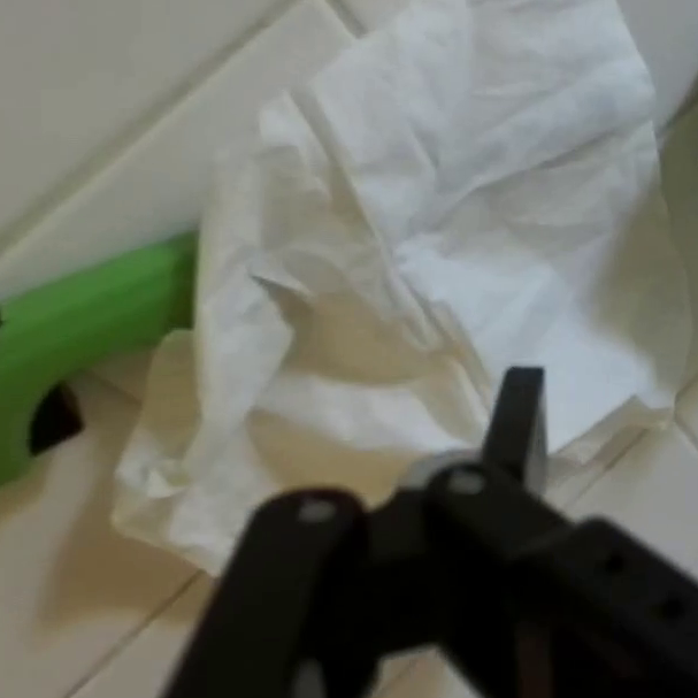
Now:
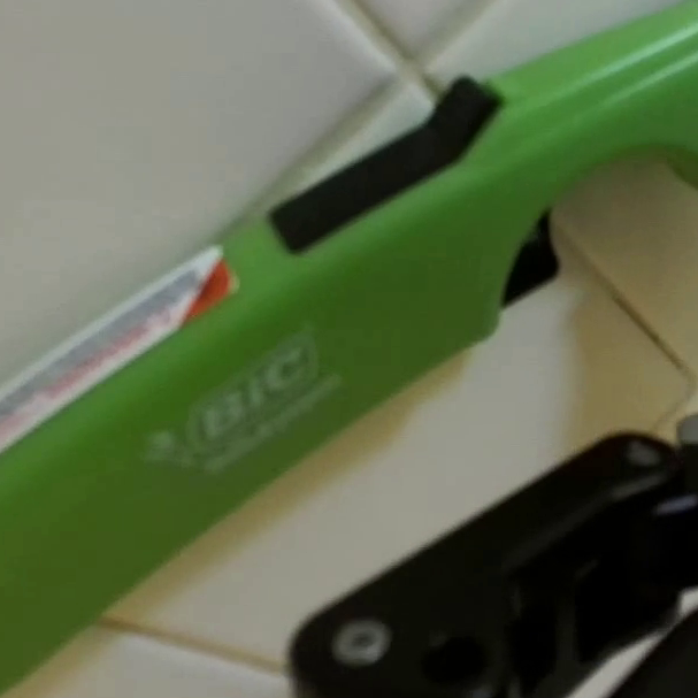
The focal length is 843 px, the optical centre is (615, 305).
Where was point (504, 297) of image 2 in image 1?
[31, 449]
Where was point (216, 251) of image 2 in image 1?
out of view
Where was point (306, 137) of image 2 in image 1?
out of view
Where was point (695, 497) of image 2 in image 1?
on the gripper
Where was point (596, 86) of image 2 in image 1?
[76, 311]
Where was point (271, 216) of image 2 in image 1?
out of view
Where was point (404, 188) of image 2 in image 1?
out of view
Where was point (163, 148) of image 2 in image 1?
out of view
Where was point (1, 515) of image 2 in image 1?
out of view
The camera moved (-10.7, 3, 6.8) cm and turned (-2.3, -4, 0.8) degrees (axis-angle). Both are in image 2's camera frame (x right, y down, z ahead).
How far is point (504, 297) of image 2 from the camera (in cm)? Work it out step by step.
In image 1: (31, 449)
Lens distortion: small
With the camera's turn undone = (31, 449) rotated by (2.3, 4, -0.8) degrees = (119, 416)
Parallax in x = 119 − 504 = -385 px
Pixels from centre = 119 − 615 = -496 px
Depth = (focal length × move right − pixels from centre × move ahead) / parallax = (843 × (-10.7) − (-496) × 6.8) / (-385) = (-9020.1 − (-3372.8)) / (-385) = -5647.3 / (-385) = 14.7 cm
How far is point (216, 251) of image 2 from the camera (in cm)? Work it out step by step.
In image 1: out of view, so can't triangulate
Depth by eye ≈ 12.6 cm
